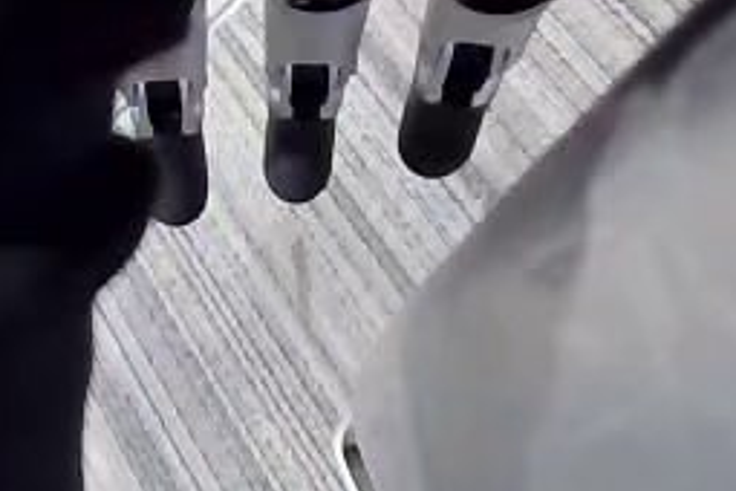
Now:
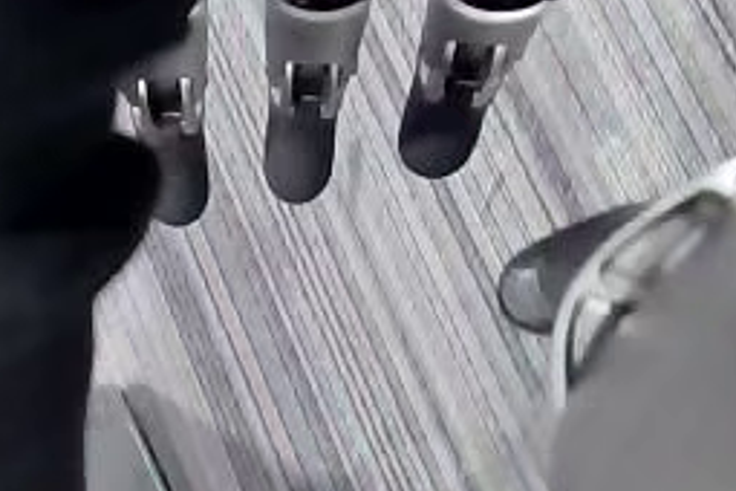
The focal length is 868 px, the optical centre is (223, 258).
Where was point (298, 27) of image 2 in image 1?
on the gripper
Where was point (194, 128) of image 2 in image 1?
on the gripper
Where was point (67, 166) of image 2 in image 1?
on the gripper
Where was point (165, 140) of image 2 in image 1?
on the gripper
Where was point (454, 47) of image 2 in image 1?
on the gripper
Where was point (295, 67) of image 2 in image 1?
on the gripper
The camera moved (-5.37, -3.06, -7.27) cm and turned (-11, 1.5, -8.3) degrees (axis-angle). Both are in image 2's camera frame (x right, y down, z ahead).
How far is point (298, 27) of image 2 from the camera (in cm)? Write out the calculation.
Match in image 1: it moves with the camera, so can't triangulate
Depth: about 16.0 cm
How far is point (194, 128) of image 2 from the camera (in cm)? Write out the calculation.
Match in image 1: it moves with the camera, so can't triangulate
Depth: about 16.4 cm
